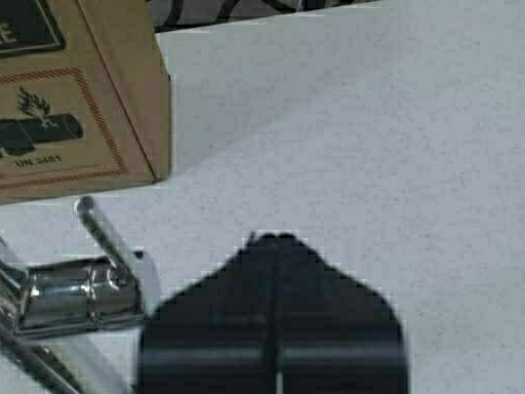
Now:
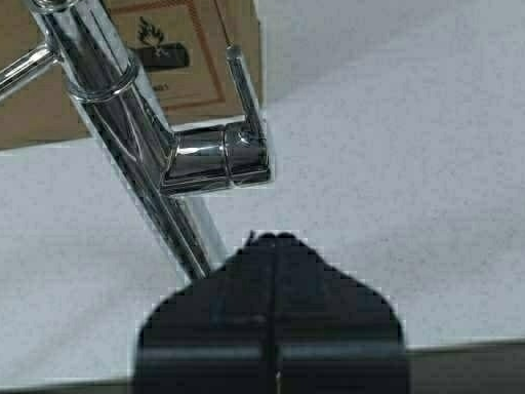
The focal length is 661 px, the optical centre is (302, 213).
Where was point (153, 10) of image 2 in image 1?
[35, 81]
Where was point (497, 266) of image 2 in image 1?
[424, 371]
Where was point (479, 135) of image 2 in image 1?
[406, 215]
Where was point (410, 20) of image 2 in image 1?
[334, 78]
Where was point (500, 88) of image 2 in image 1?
[429, 160]
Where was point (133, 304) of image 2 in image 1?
out of view
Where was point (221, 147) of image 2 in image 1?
[88, 288]
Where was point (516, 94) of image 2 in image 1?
[446, 167]
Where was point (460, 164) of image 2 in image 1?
[386, 248]
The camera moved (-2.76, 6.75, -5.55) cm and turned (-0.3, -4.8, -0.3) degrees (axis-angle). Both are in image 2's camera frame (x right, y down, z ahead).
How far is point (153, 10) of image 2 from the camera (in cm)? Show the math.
Same point in image 1: (35, 81)
Lens distortion: small
Corrected for the turn = (35, 81) rotated by (0.3, 4.8, 0.3) degrees = (98, 80)
Shift in y = 80 - 10 = 70 px
Pixels from centre = 80 - 213 = -133 px
Depth = (focal length * move down - pixels from centre * move ahead) / shift = (661 * 6.75 - (-133) * (-5.55)) / 70 = (4461.75 - 738.15) / 70 = 3723.6 / 70 = 53.2 cm
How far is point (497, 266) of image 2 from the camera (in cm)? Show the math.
Same point in image 1: (424, 371)
Lens distortion: small
Corrected for the turn = (424, 371) rotated by (0.3, 4.8, 0.3) degrees = (481, 371)
Shift in y = 371 - 266 = 105 px
Pixels from centre = 371 - 213 = 158 px
Depth = (focal length * move down - pixels from centre * move ahead) / shift = (661 * 6.75 - 158 * (-5.55)) / 105 = (4461.75 - (-876.9)) / 105 = 5338.65 / 105 = 50.8 cm
